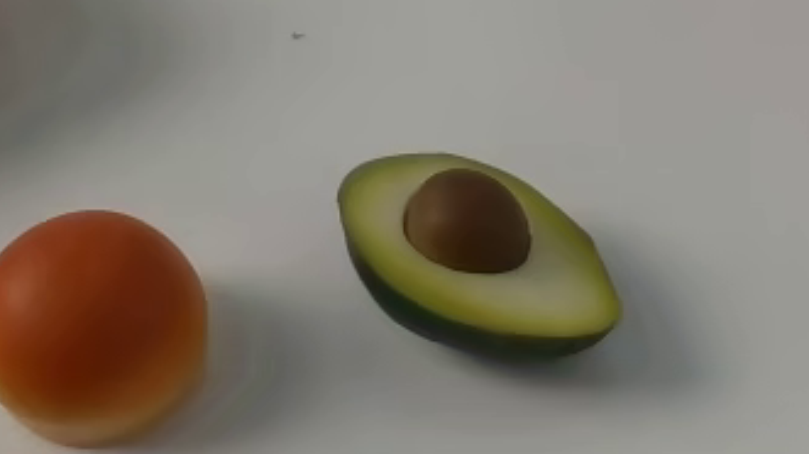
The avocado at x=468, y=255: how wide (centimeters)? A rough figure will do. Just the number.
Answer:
5
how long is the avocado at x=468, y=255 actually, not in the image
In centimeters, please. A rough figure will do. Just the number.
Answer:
9
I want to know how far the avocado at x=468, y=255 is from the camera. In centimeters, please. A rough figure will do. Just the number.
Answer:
42
